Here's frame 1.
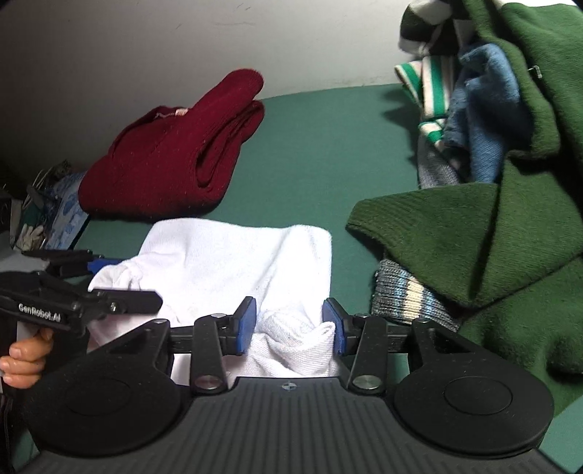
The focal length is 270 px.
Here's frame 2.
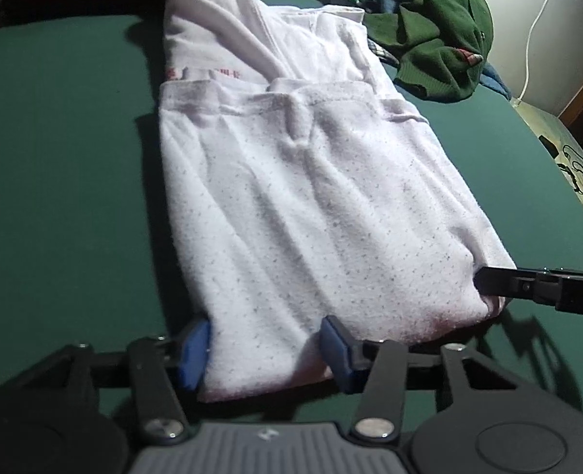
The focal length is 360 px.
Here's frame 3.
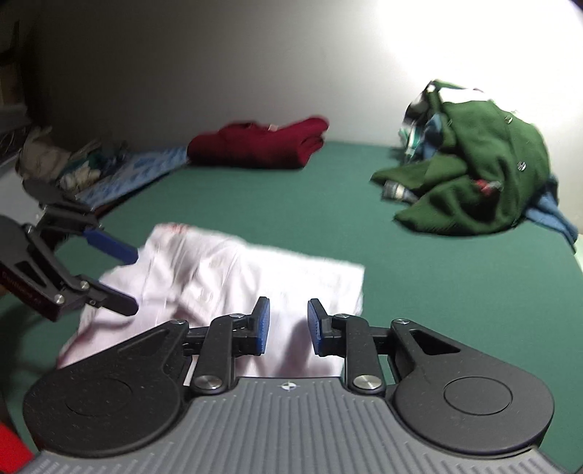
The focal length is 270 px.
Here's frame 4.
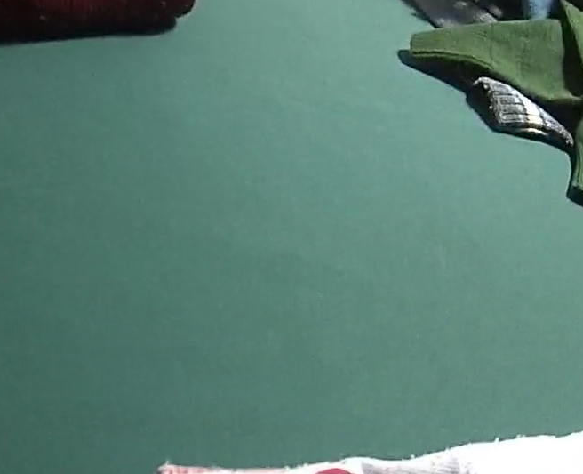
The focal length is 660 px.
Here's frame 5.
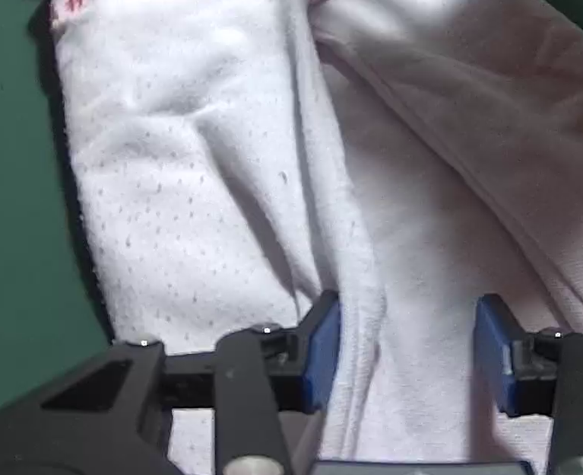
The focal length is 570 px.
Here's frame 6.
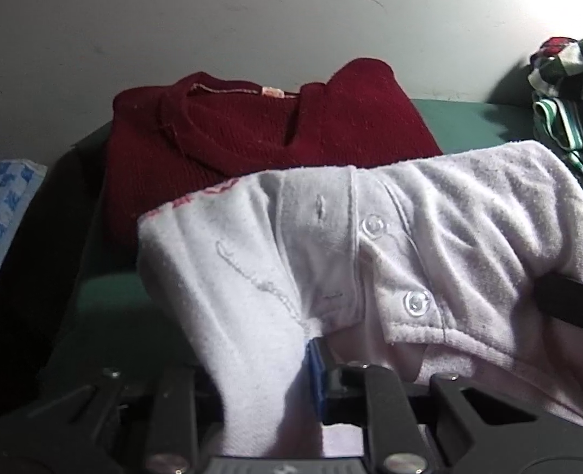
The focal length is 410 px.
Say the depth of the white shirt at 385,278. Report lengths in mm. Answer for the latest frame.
Approx. 154 mm
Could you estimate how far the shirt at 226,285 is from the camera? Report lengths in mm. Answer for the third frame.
Approx. 187 mm
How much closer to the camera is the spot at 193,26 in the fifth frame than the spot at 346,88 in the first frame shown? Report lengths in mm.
83 mm
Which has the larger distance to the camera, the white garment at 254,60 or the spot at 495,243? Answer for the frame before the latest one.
The white garment at 254,60
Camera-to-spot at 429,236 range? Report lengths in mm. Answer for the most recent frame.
Approx. 162 mm
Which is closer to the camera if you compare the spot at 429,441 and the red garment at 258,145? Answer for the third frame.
The spot at 429,441
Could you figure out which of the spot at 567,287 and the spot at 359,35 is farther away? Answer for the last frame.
The spot at 359,35
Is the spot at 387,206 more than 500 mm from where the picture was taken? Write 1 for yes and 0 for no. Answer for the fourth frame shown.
0
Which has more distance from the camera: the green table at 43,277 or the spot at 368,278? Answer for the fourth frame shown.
The spot at 368,278
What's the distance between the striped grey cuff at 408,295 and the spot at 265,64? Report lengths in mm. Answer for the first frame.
Approx. 354 mm
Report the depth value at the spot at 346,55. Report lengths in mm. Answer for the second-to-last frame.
Approx. 231 mm
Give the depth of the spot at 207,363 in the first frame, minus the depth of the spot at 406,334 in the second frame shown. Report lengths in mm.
-107 mm
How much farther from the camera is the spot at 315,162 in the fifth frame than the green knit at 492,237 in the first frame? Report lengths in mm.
80 mm
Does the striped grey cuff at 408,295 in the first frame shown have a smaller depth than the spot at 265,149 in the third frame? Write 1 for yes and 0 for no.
1
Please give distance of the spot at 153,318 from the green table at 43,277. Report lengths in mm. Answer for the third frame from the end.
Approx. 39 mm
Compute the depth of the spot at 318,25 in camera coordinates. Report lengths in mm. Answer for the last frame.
Approx. 403 mm
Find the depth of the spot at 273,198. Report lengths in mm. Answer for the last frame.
Approx. 169 mm
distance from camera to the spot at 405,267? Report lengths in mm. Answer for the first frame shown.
Approx. 151 mm
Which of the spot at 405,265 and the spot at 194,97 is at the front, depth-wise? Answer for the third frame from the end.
The spot at 405,265
